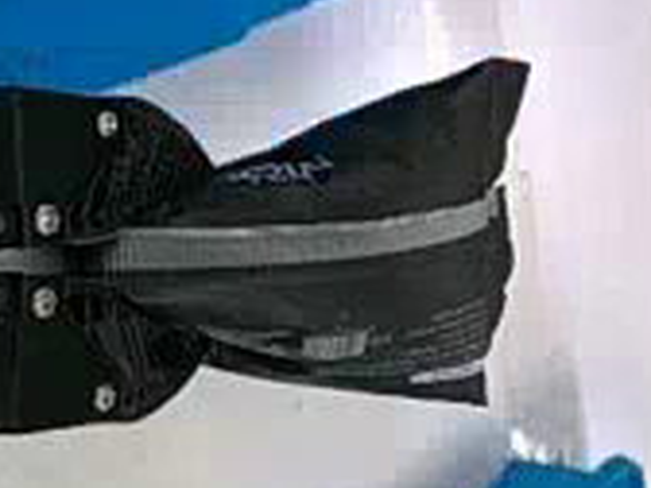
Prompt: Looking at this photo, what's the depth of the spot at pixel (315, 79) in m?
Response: 0.366m

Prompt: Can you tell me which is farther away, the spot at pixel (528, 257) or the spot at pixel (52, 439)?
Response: the spot at pixel (528, 257)

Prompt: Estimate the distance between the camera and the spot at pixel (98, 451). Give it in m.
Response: 0.349m

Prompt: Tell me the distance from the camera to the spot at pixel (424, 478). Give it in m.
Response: 0.471m

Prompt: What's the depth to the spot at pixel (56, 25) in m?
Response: 0.250m

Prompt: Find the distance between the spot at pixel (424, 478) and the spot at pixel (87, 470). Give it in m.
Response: 0.197m

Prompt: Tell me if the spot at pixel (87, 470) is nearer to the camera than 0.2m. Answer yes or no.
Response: no

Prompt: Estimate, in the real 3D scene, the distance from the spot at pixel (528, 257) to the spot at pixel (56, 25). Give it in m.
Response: 0.306m

